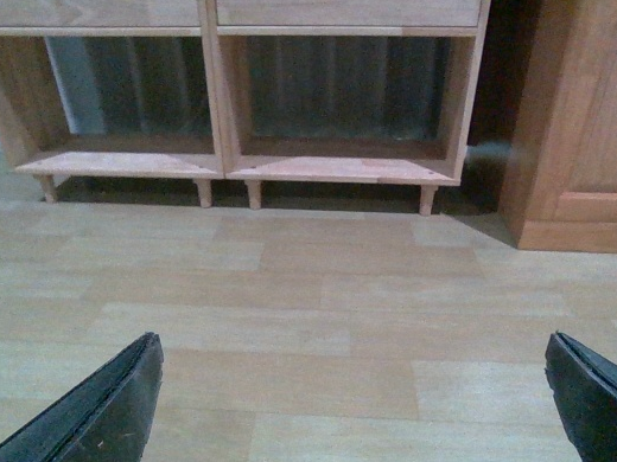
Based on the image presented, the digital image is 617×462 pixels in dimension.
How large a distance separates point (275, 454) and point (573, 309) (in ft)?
2.06

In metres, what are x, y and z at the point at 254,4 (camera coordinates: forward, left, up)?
(1.024, 0.116, 0.488)

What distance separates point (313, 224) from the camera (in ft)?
3.87

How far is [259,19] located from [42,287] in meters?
0.73

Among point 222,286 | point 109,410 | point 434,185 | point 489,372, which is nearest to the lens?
point 109,410

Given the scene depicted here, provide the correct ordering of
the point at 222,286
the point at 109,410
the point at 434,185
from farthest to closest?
the point at 434,185
the point at 222,286
the point at 109,410

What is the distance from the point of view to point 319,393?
0.74m

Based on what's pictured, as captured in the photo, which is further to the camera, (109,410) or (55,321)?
(55,321)

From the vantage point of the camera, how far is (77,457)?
0.230 ft

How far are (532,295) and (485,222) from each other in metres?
0.29

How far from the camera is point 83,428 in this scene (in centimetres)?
7.2

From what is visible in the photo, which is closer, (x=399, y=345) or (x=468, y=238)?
(x=399, y=345)

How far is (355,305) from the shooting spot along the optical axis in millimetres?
920

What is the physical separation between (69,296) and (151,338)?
3.128 ft

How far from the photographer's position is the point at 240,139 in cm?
131.2

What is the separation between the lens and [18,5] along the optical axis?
1.04 metres

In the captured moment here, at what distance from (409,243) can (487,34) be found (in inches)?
22.90

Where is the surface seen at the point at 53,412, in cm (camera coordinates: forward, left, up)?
(7.2, 4.0, -2.8)

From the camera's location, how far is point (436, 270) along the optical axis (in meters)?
1.01

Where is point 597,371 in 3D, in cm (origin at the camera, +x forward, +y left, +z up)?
(8.4, -5.2, -2.5)

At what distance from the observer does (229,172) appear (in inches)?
48.91

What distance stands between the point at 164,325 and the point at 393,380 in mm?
425

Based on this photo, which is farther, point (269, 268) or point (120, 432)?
point (269, 268)
